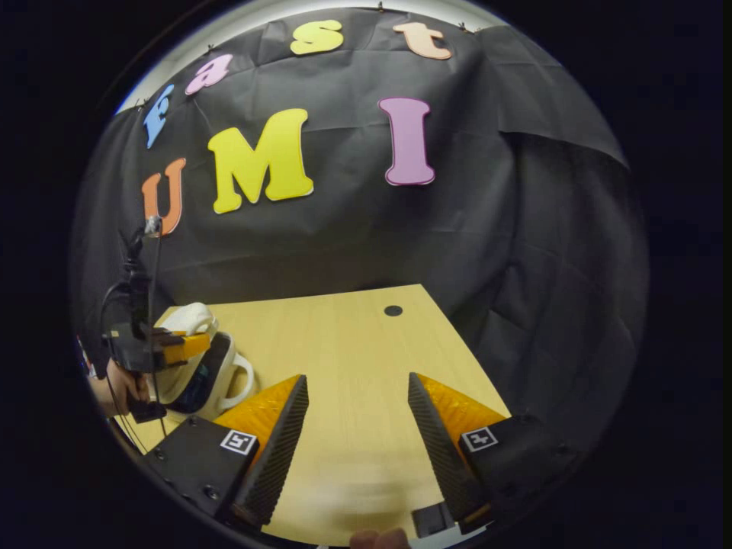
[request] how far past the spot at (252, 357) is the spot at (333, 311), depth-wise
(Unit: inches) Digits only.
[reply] 8.0
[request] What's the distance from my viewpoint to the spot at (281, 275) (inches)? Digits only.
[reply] 33.0
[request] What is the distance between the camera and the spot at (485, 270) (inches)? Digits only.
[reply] 37.1
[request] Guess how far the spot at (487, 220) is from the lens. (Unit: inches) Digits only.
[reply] 33.6
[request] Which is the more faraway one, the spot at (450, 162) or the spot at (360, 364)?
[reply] spot at (450, 162)
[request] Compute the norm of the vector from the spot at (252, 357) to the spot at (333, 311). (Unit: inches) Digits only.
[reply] 12.1
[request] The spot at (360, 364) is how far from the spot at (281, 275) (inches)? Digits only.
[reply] 18.1
